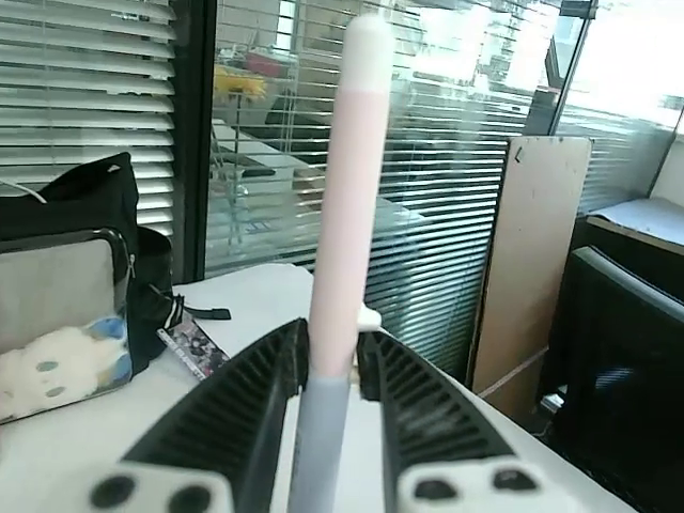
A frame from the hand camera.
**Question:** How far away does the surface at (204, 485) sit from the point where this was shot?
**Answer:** 7.2 centimeters from the camera.

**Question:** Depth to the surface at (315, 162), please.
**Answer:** Close to 84.0 centimeters.

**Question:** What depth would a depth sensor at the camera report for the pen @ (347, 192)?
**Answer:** The pen @ (347, 192) sits about 11.8 centimeters away.

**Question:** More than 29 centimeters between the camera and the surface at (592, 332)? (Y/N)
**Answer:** Y.

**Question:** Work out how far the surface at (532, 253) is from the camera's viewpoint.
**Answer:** It's about 122.5 centimeters away.

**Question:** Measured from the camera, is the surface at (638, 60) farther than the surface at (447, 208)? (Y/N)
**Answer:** Y.

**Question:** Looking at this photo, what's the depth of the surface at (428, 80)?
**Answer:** Maybe 92.4 centimeters.

